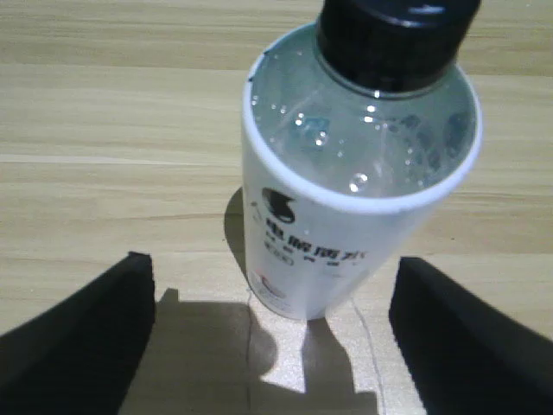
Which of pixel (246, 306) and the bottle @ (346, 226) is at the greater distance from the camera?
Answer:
Pixel (246, 306)
